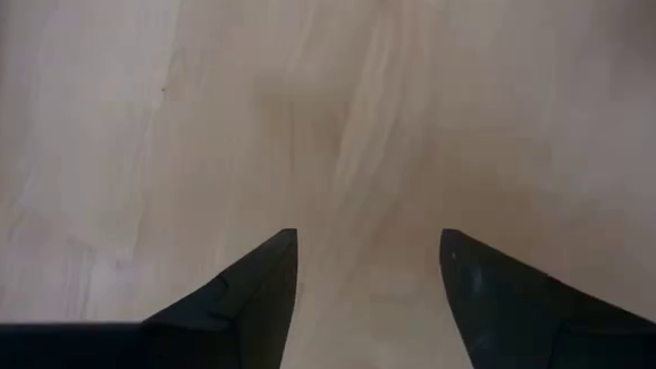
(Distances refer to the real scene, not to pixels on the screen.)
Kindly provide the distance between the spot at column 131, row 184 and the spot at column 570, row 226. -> 7.0 in
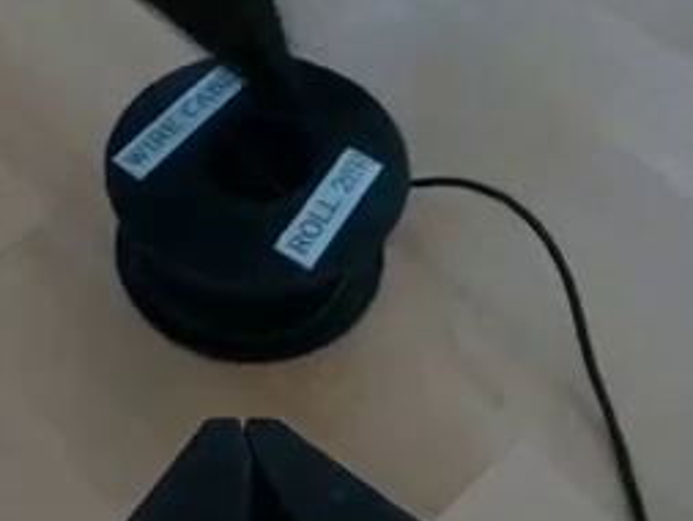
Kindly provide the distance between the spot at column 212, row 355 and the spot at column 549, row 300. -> 3.4 in
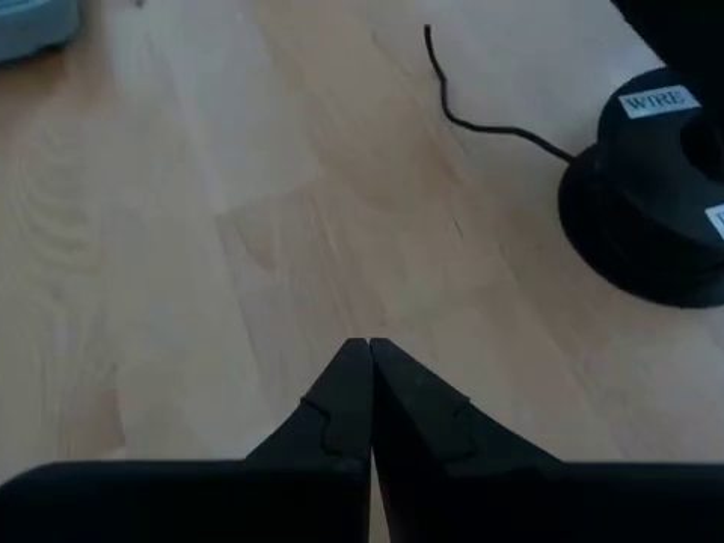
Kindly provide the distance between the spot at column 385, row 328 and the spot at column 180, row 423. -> 2.7 in
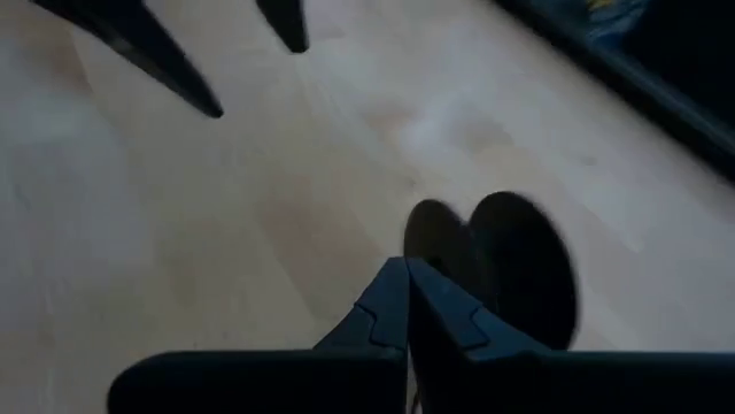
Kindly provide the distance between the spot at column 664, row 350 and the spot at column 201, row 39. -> 13.0 in
